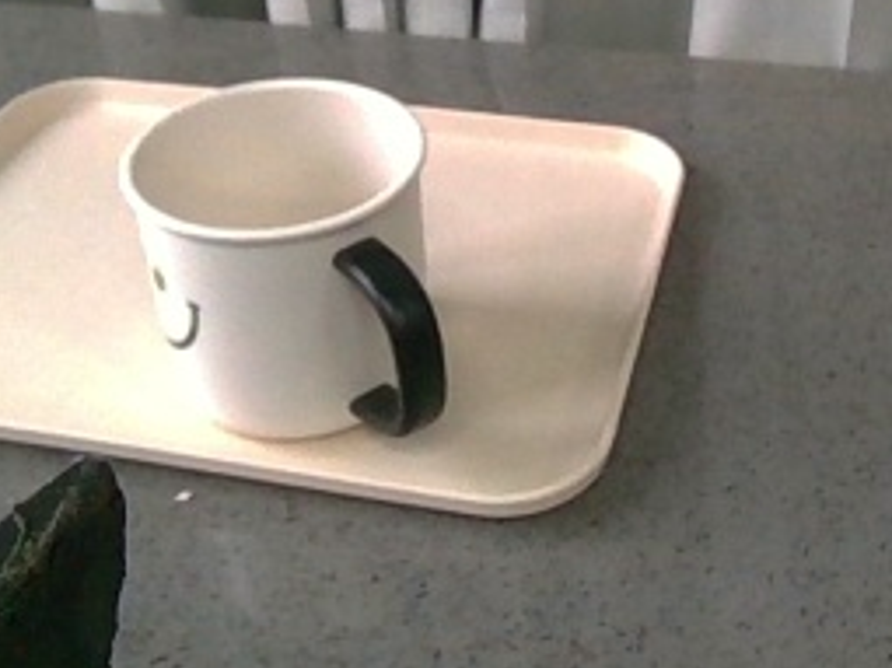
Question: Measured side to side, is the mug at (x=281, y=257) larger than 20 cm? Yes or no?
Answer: No.

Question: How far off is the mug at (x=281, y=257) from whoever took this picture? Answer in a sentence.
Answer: The estimated depth of the mug at (x=281, y=257) from the camera is 40 cm.

